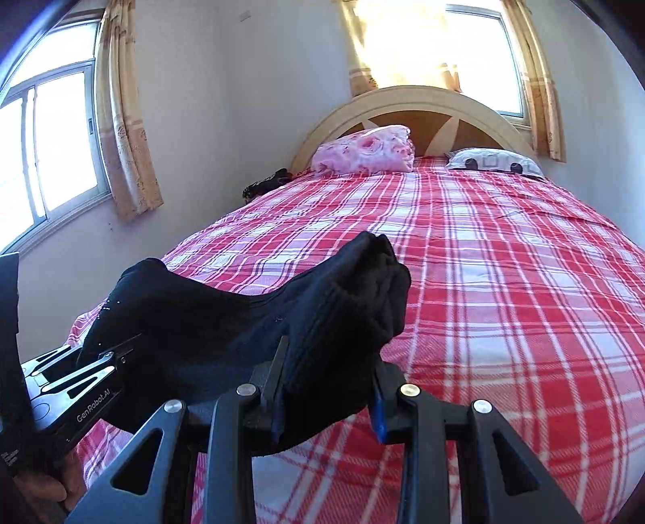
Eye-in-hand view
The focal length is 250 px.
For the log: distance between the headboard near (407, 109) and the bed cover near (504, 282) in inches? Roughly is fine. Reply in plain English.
roughly 59 inches

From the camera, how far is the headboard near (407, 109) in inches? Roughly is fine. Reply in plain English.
Estimated at 51 inches.

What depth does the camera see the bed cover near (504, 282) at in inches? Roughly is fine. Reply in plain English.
About 11 inches.

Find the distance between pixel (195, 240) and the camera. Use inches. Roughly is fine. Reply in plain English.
I'd say 28 inches.

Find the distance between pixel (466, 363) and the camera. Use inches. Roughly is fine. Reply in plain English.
That's 8 inches.

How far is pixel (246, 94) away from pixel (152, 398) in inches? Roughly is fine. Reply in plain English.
Just about 88 inches.

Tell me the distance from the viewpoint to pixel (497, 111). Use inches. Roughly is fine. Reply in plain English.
Its depth is about 44 inches.

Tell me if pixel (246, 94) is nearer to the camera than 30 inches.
No

